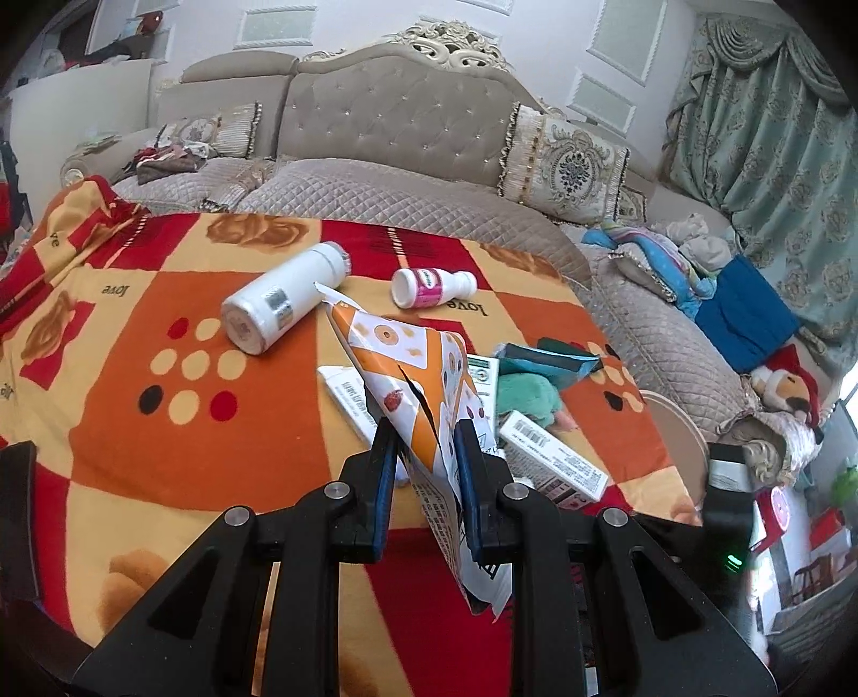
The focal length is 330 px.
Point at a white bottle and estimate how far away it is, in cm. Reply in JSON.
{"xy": [412, 286], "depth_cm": 38.1}
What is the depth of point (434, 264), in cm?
51.8
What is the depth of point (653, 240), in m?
1.03
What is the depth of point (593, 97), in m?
1.36
